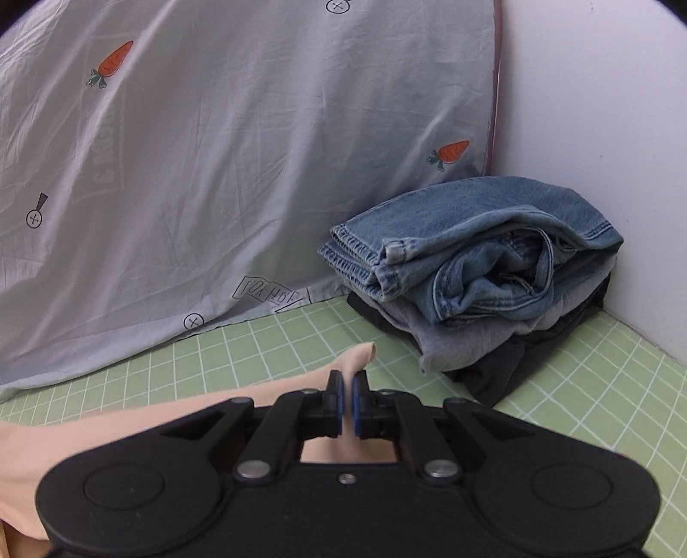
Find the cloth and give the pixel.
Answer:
[364,354]

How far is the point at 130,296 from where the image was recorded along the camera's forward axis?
38.5cm

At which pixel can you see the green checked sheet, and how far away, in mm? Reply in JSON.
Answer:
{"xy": [600, 378], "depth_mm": 284}

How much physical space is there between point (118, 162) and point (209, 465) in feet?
1.376

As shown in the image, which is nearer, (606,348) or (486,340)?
(486,340)

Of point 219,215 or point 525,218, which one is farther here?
point 219,215

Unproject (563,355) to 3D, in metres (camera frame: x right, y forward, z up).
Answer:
(0.258, 0.325, -0.070)

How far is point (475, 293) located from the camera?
23.6 cm

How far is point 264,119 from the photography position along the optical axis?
34.0 centimetres

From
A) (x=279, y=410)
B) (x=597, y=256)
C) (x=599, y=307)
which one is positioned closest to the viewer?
(x=279, y=410)

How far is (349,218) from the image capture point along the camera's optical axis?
1.439 ft

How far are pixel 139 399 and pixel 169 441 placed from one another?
35.1 centimetres

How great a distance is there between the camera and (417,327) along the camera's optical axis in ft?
0.881

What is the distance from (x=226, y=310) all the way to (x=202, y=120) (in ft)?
0.867

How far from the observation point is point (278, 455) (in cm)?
6.2

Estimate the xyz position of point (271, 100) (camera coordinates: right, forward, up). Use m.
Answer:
(-0.098, 0.331, 0.243)

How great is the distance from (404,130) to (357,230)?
161 millimetres

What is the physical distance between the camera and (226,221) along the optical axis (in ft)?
1.274

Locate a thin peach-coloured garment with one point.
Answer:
(129, 425)

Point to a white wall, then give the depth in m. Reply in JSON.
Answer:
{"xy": [600, 129], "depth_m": 0.300}

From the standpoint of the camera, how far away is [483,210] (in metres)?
0.322
